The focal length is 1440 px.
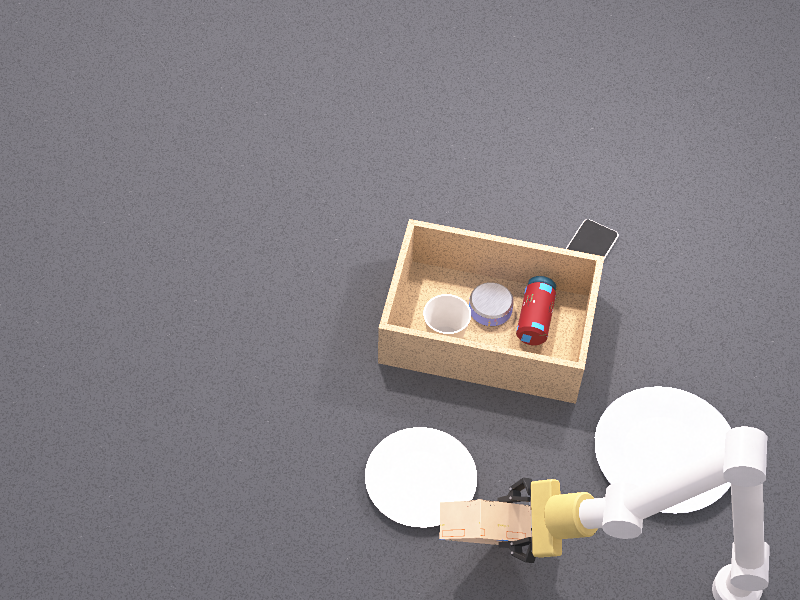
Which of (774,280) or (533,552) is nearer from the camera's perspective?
(533,552)

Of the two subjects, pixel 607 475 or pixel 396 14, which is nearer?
pixel 607 475

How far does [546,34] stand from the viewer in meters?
3.238

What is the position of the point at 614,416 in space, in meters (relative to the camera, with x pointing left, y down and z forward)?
(-0.396, 0.215, 2.656)

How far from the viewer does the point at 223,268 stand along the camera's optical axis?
2845 millimetres

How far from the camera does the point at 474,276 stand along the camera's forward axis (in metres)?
2.845

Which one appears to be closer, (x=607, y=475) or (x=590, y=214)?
(x=607, y=475)

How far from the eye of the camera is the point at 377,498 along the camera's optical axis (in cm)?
254.8

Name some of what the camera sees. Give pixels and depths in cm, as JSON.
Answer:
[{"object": "cup", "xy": [447, 316], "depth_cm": 275.1}, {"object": "plate", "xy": [419, 475], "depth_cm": 258.9}]

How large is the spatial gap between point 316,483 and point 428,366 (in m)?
0.311

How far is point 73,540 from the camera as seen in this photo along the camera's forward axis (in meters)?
2.504

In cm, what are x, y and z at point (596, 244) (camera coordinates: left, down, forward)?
(-39.5, -11.2, 289.2)

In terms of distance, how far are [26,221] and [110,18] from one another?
1.930 ft

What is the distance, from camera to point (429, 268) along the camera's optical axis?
9.363ft

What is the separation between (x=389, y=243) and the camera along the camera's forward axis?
113.79 inches

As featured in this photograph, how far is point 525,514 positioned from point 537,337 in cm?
41.9

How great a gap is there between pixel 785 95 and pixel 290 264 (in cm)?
116.4

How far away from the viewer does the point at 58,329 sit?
9.031ft
